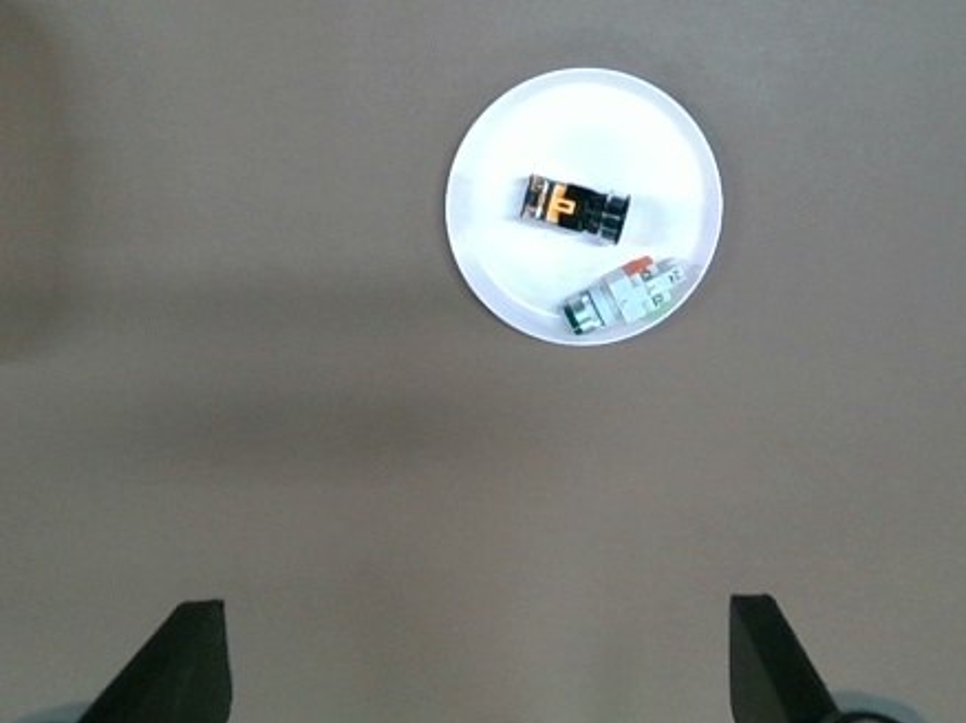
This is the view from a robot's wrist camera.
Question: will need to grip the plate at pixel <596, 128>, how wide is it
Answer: It measures about 185 millimeters.

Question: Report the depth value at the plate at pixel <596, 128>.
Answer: Depth: 570 millimeters.

